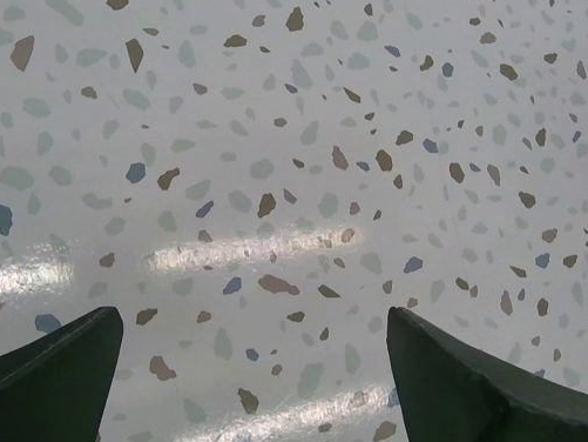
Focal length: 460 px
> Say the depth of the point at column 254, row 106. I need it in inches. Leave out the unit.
14.0
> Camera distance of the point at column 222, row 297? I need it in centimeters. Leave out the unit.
31.6
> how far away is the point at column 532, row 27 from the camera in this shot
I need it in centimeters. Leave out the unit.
47.9
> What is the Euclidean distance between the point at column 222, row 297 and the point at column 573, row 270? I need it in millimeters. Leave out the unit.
325
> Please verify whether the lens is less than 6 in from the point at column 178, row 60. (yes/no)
no
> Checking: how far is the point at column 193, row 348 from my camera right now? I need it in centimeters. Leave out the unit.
30.2
